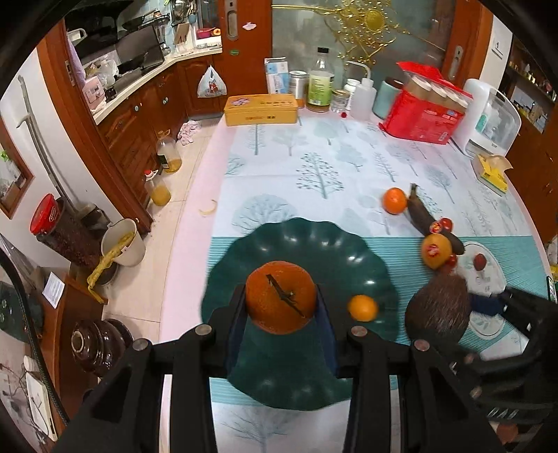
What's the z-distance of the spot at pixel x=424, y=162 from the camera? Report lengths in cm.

43.5 cm

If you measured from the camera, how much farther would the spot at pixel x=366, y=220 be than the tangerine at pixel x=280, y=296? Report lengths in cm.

23.4 cm

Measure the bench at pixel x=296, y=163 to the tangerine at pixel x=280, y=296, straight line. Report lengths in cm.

34.8 cm

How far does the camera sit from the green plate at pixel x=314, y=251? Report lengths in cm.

28.6 cm

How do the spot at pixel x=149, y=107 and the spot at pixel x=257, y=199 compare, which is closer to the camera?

The spot at pixel x=257, y=199

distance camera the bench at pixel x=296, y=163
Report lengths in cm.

39.9 cm

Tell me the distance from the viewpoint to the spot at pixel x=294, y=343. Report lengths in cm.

22.5 cm

